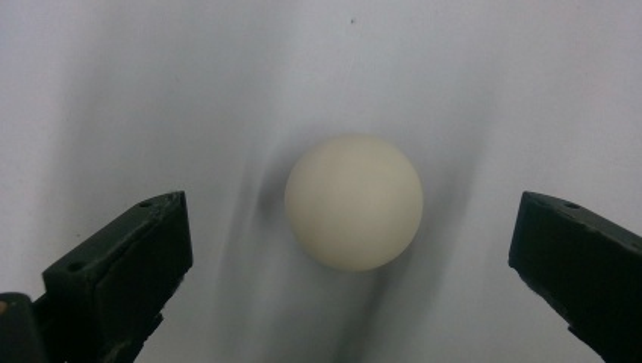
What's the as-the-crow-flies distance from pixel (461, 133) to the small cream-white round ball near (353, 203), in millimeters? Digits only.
57

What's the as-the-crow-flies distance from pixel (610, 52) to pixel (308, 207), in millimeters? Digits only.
115

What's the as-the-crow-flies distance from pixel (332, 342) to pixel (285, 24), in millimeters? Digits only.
114

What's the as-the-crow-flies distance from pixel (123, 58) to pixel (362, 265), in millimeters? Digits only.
107

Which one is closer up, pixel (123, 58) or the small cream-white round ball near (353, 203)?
small cream-white round ball near (353, 203)

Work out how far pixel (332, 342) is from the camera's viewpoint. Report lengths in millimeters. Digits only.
121

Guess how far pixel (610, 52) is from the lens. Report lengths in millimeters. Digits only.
109

